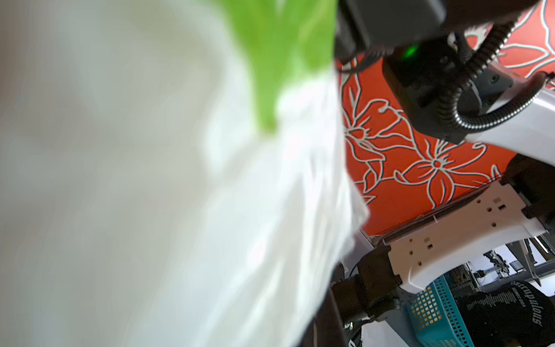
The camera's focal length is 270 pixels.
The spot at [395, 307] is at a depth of 42.1 centimeters.
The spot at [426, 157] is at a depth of 64.1 centimeters.
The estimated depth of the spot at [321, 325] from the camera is 7.7 centimeters.
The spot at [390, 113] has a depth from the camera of 59.4 centimeters.
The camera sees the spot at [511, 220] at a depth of 30.9 centimeters.
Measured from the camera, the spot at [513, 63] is 48.0 centimeters away.
